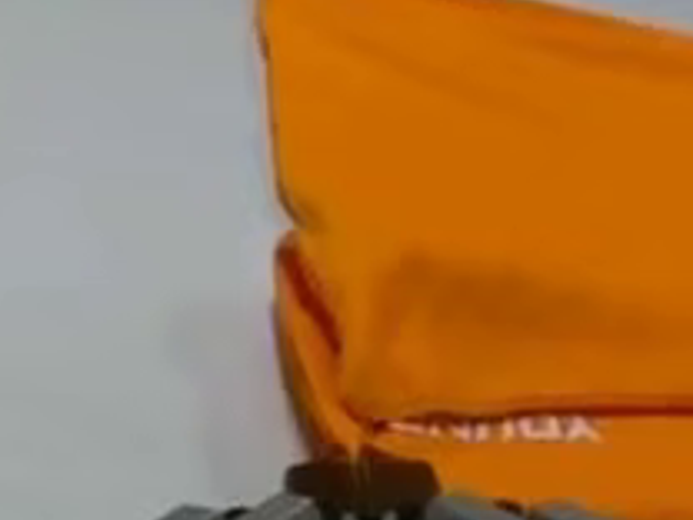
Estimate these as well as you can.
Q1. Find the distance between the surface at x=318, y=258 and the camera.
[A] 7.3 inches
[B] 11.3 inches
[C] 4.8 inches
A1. [B] 11.3 inches

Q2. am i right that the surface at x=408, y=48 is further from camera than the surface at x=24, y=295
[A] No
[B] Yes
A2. [B] Yes

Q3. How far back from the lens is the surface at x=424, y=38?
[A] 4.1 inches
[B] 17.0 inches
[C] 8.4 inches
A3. [B] 17.0 inches

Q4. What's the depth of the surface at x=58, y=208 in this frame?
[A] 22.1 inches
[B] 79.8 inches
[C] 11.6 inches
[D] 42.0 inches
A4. [C] 11.6 inches

